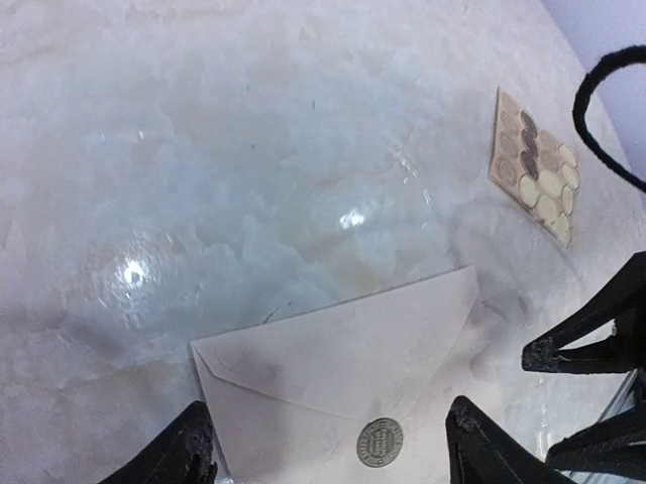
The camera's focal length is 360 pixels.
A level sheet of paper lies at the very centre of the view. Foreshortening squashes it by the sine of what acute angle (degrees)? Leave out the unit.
63
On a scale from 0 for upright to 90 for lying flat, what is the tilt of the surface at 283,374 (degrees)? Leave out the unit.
90
